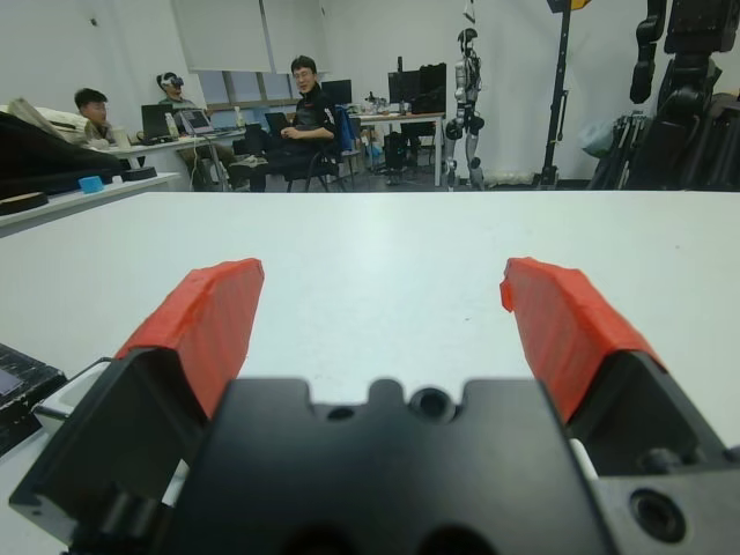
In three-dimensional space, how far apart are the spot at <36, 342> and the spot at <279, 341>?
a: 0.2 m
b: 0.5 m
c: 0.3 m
a
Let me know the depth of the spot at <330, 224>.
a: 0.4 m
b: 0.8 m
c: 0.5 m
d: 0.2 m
c
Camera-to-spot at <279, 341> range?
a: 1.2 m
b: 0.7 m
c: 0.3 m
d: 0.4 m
c
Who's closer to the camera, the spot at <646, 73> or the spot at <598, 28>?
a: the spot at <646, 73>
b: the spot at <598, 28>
a
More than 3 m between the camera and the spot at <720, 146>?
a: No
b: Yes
a
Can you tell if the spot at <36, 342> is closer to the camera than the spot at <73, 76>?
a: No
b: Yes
b
